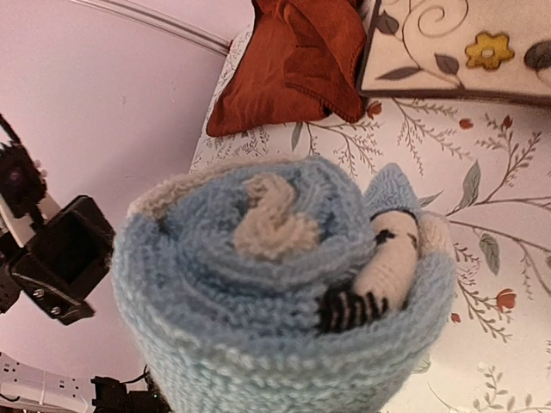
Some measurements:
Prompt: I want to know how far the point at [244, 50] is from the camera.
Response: roughly 19.5 in

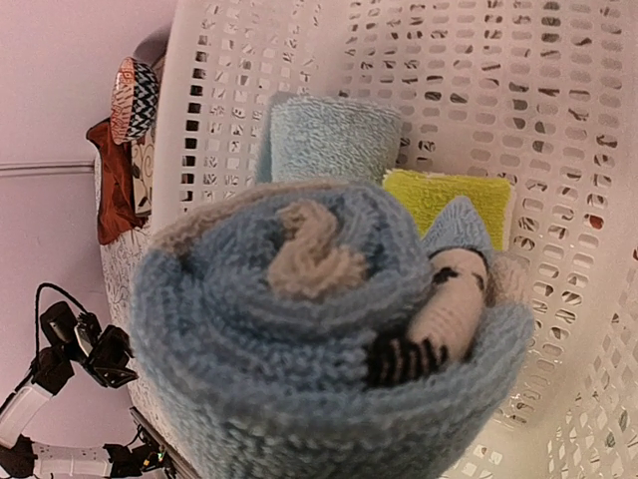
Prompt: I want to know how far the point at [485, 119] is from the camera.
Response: roughly 6.0 in

